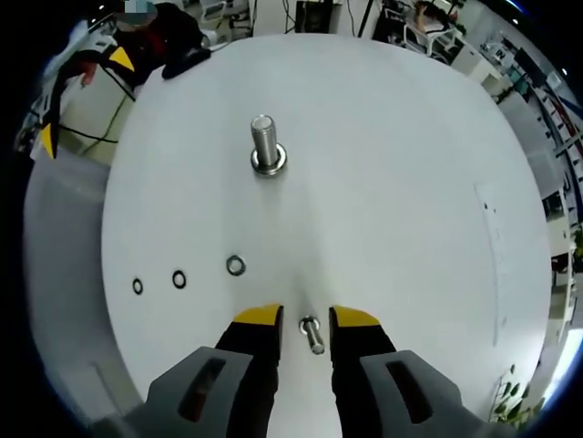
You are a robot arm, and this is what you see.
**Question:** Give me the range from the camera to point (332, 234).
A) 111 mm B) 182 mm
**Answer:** B) 182 mm

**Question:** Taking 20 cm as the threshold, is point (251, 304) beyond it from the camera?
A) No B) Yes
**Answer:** A) No

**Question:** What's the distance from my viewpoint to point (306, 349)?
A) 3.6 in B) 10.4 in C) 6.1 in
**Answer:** C) 6.1 in

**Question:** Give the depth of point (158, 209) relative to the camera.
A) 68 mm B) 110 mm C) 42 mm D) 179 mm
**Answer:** D) 179 mm

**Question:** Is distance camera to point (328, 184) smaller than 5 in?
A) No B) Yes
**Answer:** A) No

